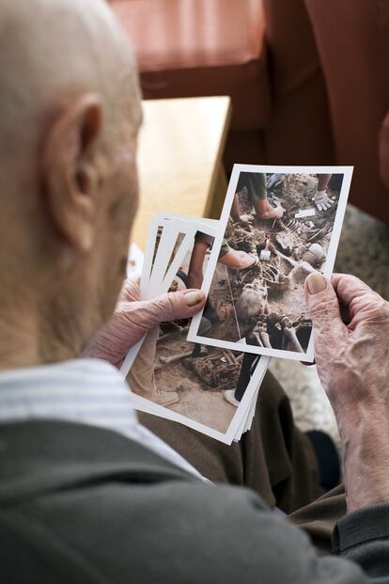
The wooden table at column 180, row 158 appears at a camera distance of 1.41 m.
